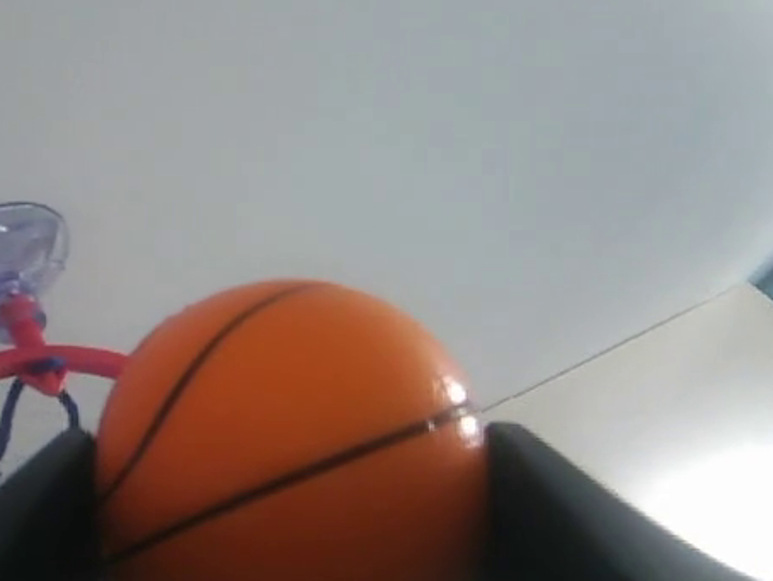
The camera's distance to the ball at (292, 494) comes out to 10 cm.
